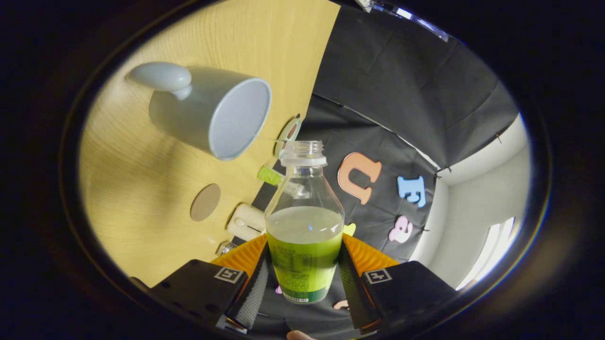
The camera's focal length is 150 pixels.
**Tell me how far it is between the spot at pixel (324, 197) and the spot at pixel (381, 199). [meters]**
Roughly 0.941 m.

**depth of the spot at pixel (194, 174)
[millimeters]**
Roughly 229 mm.

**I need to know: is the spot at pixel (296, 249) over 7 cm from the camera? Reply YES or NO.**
YES.

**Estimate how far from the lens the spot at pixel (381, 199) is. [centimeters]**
Roughly 89.8 cm.

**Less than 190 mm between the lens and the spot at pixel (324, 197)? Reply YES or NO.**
YES.

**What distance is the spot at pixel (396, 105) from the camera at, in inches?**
Roughly 28.7 in.

